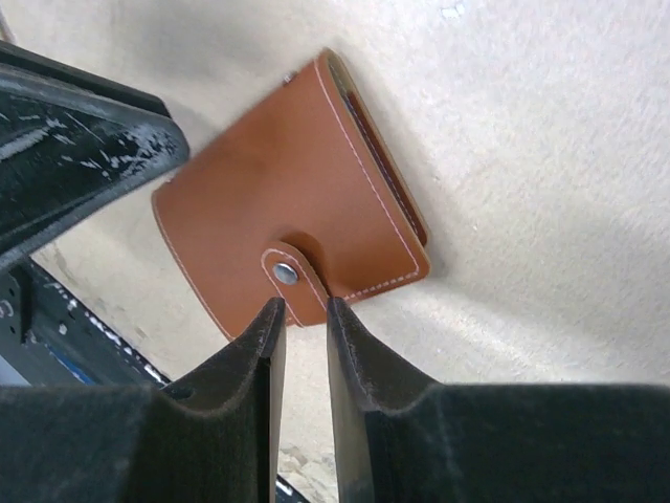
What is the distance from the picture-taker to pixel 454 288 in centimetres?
16.2

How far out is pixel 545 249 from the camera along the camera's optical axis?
0.144m

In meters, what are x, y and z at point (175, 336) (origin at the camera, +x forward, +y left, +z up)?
(0.252, 0.091, -0.048)

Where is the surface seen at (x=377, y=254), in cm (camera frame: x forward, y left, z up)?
(15.0, -1.4, -0.1)

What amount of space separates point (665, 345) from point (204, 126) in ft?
0.584

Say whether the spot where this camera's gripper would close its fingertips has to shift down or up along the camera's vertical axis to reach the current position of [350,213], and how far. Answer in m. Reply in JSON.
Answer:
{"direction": "up", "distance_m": 0.030}

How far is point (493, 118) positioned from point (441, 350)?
0.085 m

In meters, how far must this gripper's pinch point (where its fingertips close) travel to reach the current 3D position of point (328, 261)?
0.020

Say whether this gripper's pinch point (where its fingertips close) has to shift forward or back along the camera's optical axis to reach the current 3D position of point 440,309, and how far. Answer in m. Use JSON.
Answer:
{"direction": "forward", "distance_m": 0.019}

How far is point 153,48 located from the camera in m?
0.184

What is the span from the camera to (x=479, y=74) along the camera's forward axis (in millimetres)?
134

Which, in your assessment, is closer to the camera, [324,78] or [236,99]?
[324,78]

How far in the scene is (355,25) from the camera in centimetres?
14.5

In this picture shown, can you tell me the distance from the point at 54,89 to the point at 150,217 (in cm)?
12.4

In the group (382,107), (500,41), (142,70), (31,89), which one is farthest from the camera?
(142,70)

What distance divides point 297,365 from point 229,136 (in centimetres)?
10.9

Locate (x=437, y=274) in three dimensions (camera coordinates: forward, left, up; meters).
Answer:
(0.163, -0.036, -0.008)

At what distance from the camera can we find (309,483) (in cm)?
24.3

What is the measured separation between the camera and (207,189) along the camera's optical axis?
17.6 centimetres

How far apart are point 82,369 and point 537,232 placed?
1.012ft

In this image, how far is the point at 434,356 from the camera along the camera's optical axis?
17.6cm

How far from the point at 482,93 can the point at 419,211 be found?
4.1 centimetres

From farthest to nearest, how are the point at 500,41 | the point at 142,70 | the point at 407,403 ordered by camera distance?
the point at 142,70 → the point at 500,41 → the point at 407,403

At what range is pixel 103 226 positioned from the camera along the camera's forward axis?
0.246 meters

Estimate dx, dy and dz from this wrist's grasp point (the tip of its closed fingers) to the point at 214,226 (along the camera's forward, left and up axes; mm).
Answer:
(32, 39, 28)

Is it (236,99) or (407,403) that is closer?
(407,403)

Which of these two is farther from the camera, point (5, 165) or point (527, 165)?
point (527, 165)
